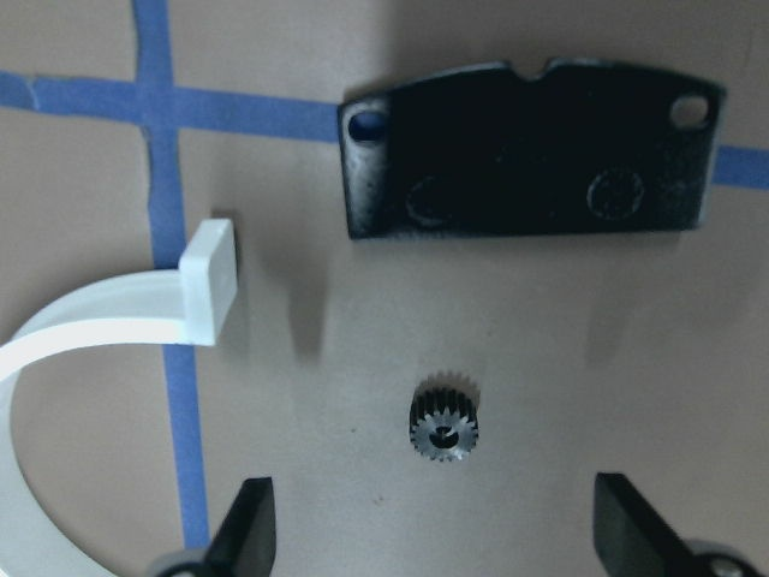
<question>Turning the image 90 degrees counterclockwise, in which half would the black plate at [529, 149] land, top or bottom?</question>
<answer>top</answer>
<question>Which direction, right or left, do you sweep the white strip to get it closer to the gripper, as the camera sees it?</question>
<answer>right</answer>
